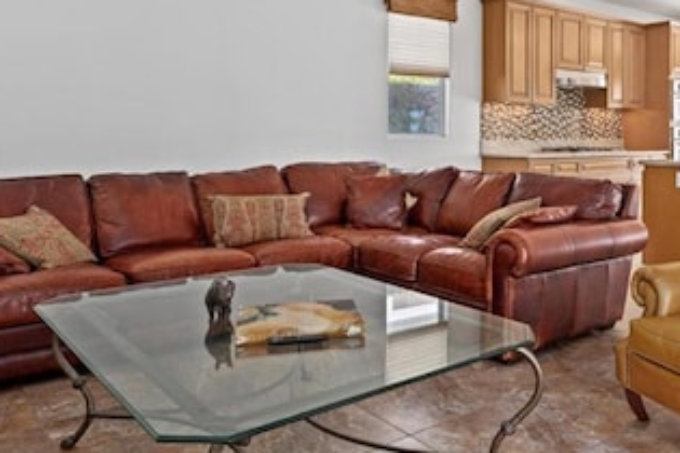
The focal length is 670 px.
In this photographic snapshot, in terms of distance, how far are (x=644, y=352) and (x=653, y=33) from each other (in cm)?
604

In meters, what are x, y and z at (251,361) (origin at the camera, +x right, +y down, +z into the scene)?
(-0.24, 0.38, 2.12)

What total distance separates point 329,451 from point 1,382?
1.67 meters

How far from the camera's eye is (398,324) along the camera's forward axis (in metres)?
2.43

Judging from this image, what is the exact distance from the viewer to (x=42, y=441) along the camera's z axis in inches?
113

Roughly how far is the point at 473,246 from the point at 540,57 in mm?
3307

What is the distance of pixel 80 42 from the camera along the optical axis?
4.53 meters

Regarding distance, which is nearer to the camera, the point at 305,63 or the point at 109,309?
the point at 109,309

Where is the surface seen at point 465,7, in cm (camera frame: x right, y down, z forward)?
(120, -209, 613)

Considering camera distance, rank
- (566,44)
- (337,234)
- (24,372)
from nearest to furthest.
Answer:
(24,372) < (337,234) < (566,44)

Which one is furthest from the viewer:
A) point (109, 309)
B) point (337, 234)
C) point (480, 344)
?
point (337, 234)

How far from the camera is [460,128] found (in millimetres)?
6270

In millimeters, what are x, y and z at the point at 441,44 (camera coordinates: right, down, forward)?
(947, -1694, 6034)

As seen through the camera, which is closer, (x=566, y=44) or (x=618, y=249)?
(x=618, y=249)

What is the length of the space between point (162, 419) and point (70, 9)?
355 cm

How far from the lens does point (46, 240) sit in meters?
3.74

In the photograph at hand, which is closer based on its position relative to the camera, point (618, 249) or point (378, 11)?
point (618, 249)

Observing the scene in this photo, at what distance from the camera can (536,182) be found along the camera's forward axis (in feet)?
13.4

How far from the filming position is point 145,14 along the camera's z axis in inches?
185

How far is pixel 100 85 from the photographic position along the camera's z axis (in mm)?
4629

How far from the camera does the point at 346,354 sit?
2.12 m

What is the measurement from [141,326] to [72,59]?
104 inches

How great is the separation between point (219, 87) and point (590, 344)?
10.2 feet
